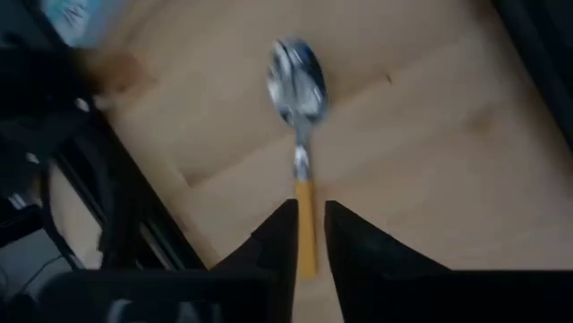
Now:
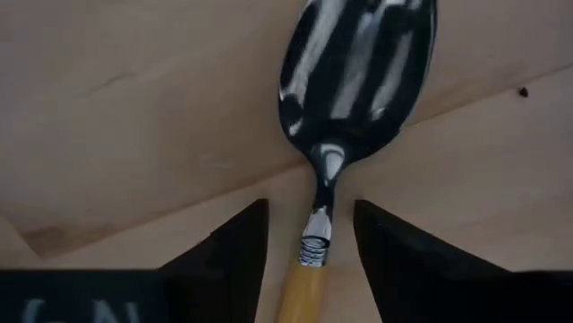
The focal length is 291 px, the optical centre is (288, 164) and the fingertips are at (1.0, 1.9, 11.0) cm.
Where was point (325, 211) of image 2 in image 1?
[302, 152]
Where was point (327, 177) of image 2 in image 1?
[301, 135]
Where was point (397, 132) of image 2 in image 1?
[323, 112]
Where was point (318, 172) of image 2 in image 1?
[296, 132]
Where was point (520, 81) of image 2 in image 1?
[386, 70]
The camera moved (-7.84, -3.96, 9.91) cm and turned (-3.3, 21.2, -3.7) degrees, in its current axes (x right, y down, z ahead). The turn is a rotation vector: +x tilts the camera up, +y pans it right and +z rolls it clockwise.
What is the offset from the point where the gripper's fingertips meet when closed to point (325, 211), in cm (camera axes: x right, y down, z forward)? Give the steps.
In image 1: (302, 152)
Lens distortion: small
Corrected for the turn = (302, 152) rotated by (3.3, -21.2, 3.7) degrees = (192, 131)
Disparity in x = 192 - 325 = -133 px
Pixels from centre = 192 - 288 = -96 px
Depth = (focal length * move right - pixels from centre * move ahead) / disparity = (291 * (-7.84) - (-96) * 9.91) / (-133) = (-2281.44 - (-951.36)) / (-133) = -1330.08 / (-133) = 10.0 cm
Right of the camera = (x - centre x) * depth / focal length = (325 - 288) * 10.0 / 291 = 1.3 cm
Down from the camera = (y - centre y) * depth / focal length = (211 - 164) * 10.0 / 291 = 1.6 cm
From the fingertips = (right, down, depth) - fingertips = (1.3, 1.6, 10.0) - (1.0, 1.9, 11.0) = (0.3, -0.3, -1.0) cm
Would the fingertips close on that exact spot? yes
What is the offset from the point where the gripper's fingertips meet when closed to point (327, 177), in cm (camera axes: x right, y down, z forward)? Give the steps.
In image 1: (301, 135)
Lens distortion: small
Corrected for the turn = (301, 135) rotated by (3.3, -21.2, 3.7) degrees = (192, 113)
Disparity in x = 192 - 327 = -135 px
Pixels from centre = 192 - 288 = -96 px
Depth = (focal length * move right - pixels from centre * move ahead) / disparity = (291 * (-7.84) - (-96) * 9.91) / (-135) = (-2281.44 - (-951.36)) / (-135) = -1330.08 / (-135) = 9.9 cm
Right of the camera = (x - centre x) * depth / focal length = (327 - 288) * 9.9 / 291 = 1.3 cm
Down from the camera = (y - centre y) * depth / focal length = (177 - 164) * 9.9 / 291 = 0.4 cm
From the fingertips = (right, down, depth) - fingertips = (1.3, 0.4, 9.9) - (1.0, 1.9, 11.0) = (0.3, -1.5, -1.1) cm
Would the fingertips close on that exact spot? maybe
